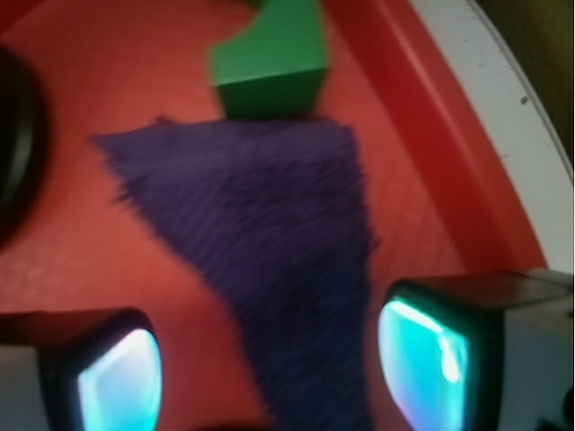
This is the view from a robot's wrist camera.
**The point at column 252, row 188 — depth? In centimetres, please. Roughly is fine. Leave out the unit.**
9

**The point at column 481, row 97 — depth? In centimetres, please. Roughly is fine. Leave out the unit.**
11

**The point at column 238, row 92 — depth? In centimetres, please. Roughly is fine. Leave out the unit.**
8

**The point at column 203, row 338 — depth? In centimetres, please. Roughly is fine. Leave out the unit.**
10

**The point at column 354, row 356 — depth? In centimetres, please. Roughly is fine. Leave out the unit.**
9

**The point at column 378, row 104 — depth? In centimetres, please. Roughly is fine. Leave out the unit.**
10

